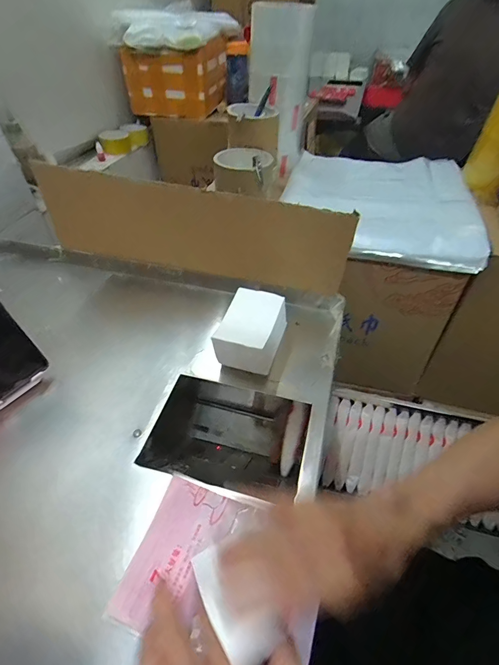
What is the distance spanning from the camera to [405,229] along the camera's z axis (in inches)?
21.93

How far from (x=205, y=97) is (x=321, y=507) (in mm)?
1166

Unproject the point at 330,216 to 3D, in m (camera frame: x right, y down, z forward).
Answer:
(0.103, -0.147, 0.437)

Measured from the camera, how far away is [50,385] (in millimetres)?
446

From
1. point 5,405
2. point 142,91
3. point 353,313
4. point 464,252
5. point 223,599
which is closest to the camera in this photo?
point 223,599

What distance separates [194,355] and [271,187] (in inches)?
15.68

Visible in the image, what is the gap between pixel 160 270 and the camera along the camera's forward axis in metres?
0.578

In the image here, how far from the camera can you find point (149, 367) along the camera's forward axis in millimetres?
473

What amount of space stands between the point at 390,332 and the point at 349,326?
7.9 cm

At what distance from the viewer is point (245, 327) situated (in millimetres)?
425

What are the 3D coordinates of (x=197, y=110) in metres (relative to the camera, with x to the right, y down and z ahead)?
(-0.163, -0.690, 1.074)

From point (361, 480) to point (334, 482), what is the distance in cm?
3.5

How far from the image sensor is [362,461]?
448 mm

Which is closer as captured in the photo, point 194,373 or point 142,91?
point 194,373

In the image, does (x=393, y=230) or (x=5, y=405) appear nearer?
(x=5, y=405)

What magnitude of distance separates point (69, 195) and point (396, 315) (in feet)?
1.927

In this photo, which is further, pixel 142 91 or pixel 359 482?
pixel 142 91

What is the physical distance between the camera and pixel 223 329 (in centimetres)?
42.1

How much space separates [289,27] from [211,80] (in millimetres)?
665

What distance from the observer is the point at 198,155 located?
1326 millimetres

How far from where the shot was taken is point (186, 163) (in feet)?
4.461

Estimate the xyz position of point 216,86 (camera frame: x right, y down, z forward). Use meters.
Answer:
(-0.108, -0.809, 1.134)

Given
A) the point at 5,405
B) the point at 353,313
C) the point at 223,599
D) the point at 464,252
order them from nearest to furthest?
1. the point at 223,599
2. the point at 5,405
3. the point at 464,252
4. the point at 353,313
